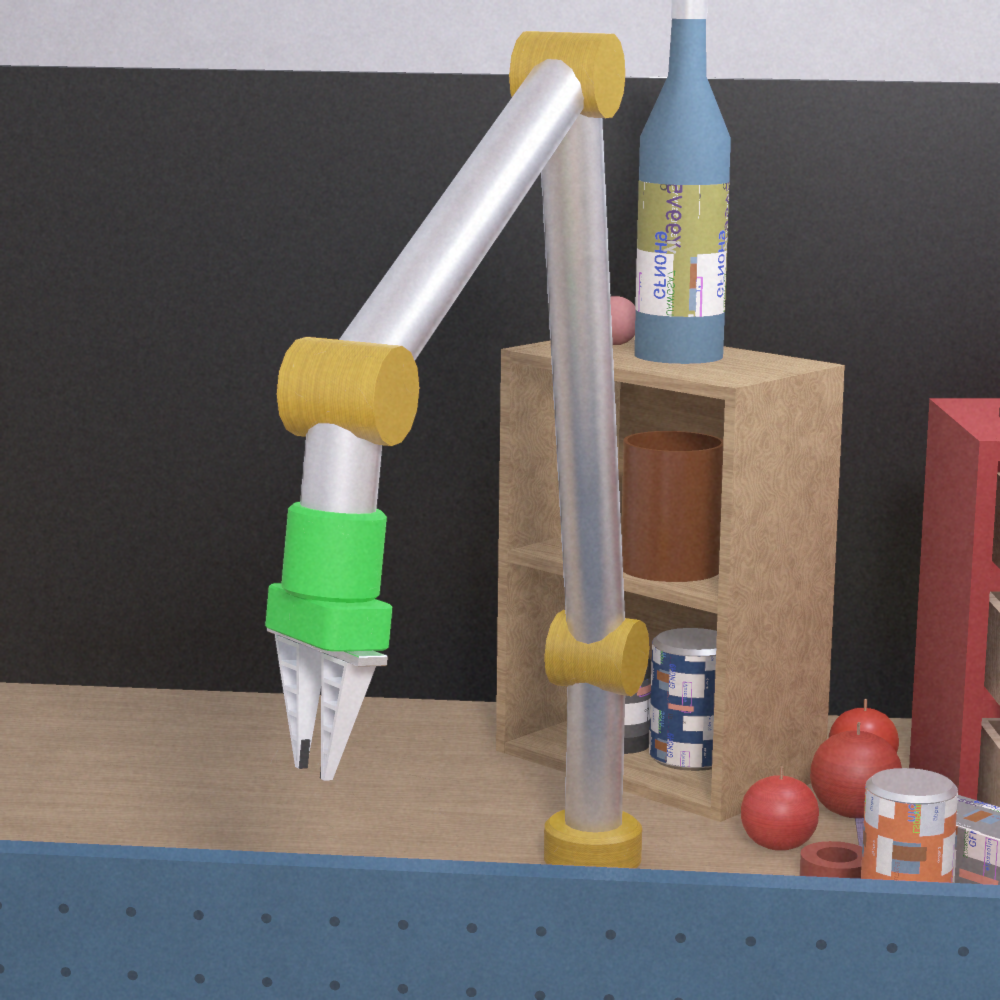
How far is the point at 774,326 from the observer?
234.5cm

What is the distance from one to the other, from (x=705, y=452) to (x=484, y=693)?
0.568m

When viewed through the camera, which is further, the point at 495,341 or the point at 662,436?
the point at 495,341

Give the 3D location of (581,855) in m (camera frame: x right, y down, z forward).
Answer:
(0.063, 0.276, 1.844)

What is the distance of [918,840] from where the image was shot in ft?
5.572

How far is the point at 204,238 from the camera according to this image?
237.5cm

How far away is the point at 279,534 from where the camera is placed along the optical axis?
2.439m

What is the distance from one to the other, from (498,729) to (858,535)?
0.471 metres

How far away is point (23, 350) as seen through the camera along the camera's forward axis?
241.8cm

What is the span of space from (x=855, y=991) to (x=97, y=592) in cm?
126.7

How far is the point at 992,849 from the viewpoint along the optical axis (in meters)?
1.734

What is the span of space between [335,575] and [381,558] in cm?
3.6

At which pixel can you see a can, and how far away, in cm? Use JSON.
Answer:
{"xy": [683, 698], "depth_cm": 204.9}

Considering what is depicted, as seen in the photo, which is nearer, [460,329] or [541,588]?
[541,588]

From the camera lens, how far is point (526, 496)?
2099mm

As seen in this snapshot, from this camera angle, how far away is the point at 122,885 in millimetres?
1411

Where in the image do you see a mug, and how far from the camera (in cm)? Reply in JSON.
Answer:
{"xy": [671, 505], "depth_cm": 198.2}

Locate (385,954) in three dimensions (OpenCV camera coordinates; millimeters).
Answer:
(-68, 269, 1407)
